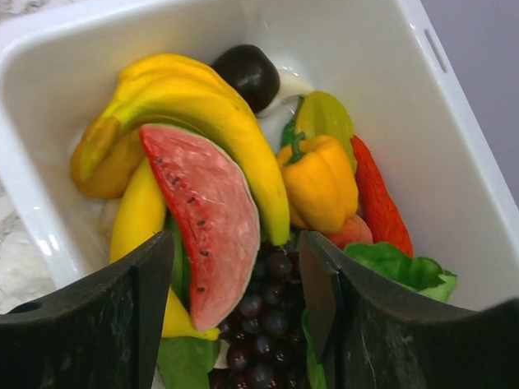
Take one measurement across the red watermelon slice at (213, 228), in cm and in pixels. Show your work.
Real size: about 12.9 cm
Endpoints: (186, 131), (235, 304)
Size in pixels = sqrt((235 - 186)^2 + (304 - 131)^2) = 180 px
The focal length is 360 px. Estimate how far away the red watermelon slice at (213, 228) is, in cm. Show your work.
Depth = focal length * real size / size in pixels = 360 * 12.9 / 180 = 25.8 cm
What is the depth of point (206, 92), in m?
0.249
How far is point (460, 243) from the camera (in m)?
0.328
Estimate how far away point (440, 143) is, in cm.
30.2
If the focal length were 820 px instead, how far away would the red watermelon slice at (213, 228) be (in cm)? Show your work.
Depth = focal length * real size / size in pixels = 820 * 12.9 / 180 = 58.8 cm
